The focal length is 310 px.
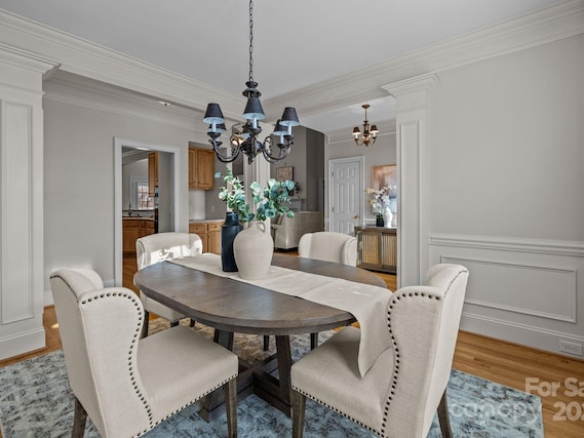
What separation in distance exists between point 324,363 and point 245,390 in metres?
0.76

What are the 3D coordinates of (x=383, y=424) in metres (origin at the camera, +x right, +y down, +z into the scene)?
(0.34, 0.75, 1.11)

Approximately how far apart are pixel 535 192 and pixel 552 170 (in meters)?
0.19

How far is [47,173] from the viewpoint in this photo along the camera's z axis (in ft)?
11.8

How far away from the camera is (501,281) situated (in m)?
2.56

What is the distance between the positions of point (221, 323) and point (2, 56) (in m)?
2.74

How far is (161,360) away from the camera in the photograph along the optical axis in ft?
4.50

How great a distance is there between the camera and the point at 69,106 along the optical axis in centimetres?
372

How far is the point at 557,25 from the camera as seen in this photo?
224cm

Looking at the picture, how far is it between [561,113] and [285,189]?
7.36 ft

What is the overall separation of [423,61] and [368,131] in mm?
1948

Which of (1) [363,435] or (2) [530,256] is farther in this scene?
(2) [530,256]

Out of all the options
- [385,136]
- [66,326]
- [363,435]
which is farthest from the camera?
[385,136]

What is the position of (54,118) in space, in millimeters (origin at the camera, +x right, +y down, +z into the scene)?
(-2734, -1163, 3633)

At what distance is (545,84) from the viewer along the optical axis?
91.5 inches

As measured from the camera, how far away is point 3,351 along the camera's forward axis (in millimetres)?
2414

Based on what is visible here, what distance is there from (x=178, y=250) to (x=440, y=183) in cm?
252

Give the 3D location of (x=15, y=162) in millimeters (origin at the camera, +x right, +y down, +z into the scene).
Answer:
(-2152, -441, 2467)

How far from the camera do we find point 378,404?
1121 millimetres

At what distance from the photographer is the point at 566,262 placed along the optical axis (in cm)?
227

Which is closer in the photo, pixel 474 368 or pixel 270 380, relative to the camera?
pixel 270 380

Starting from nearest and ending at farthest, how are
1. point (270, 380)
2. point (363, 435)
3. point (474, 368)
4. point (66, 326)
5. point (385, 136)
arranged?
1. point (66, 326)
2. point (363, 435)
3. point (270, 380)
4. point (474, 368)
5. point (385, 136)

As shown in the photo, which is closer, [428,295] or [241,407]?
[428,295]
